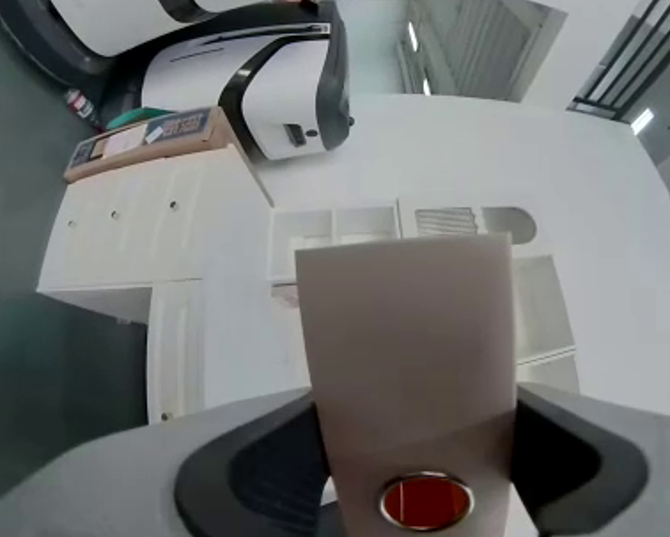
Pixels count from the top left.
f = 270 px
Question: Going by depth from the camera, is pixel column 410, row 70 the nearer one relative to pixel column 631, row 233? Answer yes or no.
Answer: No

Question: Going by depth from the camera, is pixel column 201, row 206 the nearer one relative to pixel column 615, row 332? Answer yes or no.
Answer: Yes

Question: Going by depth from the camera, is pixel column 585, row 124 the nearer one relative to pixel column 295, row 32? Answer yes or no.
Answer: No

